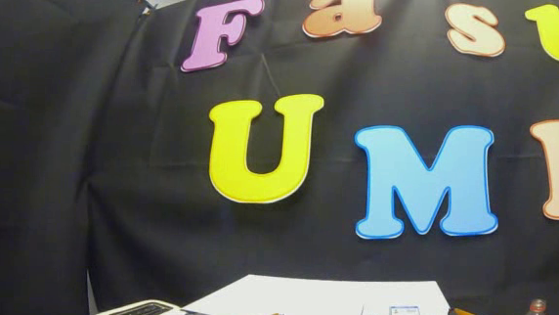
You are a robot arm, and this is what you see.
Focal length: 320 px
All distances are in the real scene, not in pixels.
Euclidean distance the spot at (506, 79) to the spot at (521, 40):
18.8 cm.
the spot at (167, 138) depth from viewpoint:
91.4 cm.
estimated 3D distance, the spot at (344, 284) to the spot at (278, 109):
52.2 cm.
